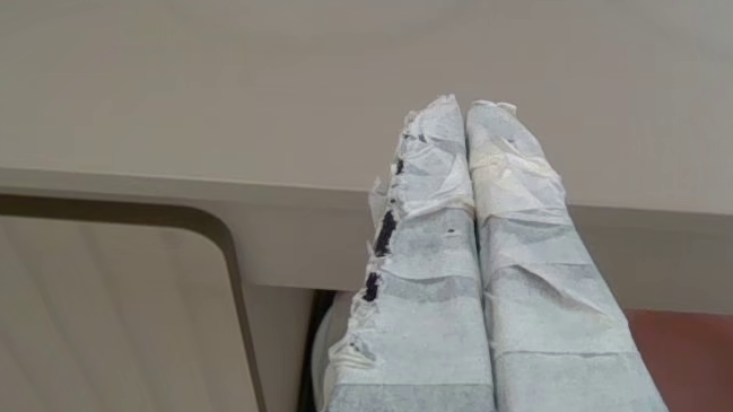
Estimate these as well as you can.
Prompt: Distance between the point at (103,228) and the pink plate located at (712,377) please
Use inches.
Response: 24.8 inches

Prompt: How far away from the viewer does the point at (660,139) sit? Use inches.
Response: Depth: 15.4 inches.

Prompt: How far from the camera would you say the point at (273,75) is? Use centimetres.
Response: 42.3 centimetres.

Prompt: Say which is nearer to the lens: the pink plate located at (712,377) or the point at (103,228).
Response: It's the point at (103,228).

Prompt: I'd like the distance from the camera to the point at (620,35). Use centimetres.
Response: The depth is 45.3 centimetres.

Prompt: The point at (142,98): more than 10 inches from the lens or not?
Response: yes

